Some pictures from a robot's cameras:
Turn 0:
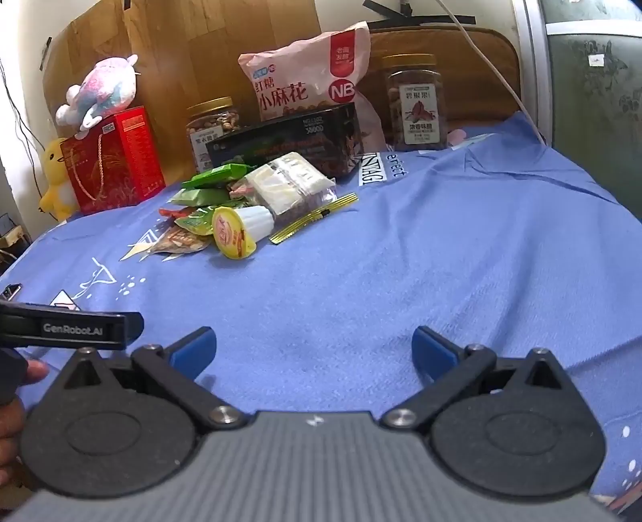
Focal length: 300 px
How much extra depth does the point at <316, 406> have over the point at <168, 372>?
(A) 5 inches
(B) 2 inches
B
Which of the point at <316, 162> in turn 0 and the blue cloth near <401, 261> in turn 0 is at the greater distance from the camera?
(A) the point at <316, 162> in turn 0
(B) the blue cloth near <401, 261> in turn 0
A
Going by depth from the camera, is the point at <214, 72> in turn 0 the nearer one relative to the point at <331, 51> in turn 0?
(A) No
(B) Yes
A
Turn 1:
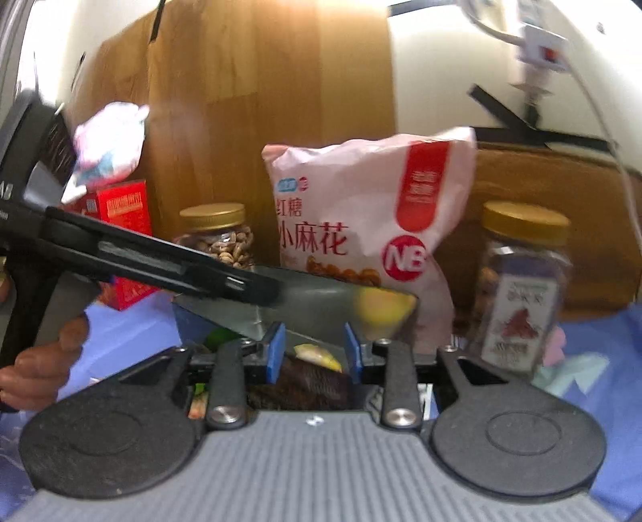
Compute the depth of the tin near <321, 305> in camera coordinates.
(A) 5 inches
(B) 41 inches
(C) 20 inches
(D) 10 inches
D
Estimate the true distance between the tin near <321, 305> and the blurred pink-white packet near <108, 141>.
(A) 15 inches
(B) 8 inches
A
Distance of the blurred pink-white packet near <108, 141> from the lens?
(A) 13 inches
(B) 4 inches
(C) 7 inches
A
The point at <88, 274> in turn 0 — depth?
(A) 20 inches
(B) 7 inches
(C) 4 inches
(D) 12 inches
D
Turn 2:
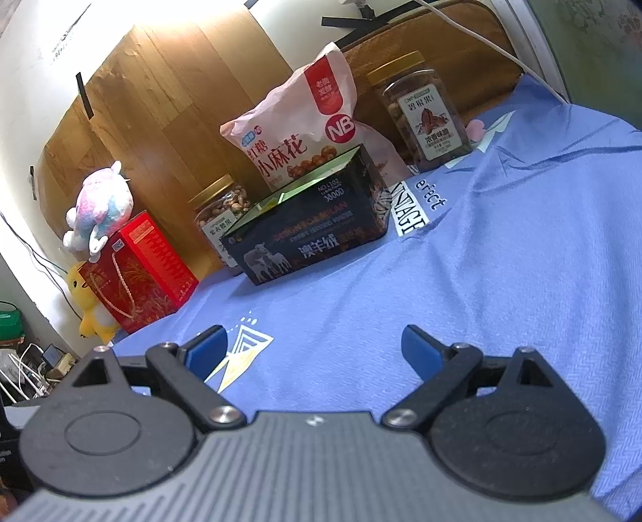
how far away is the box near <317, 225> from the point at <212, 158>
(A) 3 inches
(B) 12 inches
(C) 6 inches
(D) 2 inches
B
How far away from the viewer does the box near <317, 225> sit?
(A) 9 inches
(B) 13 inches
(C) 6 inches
B
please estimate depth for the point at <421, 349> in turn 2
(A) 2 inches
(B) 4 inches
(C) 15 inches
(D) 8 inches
B
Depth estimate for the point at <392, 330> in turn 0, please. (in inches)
6 inches
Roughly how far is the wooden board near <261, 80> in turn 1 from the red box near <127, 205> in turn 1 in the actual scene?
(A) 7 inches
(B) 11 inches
B
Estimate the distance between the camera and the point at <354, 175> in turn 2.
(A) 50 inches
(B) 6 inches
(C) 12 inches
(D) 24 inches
C
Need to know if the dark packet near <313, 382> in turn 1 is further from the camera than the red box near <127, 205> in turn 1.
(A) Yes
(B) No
B
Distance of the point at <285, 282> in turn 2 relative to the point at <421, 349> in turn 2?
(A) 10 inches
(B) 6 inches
A
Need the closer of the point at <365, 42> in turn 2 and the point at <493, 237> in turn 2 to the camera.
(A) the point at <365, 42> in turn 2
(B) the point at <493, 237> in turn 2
B
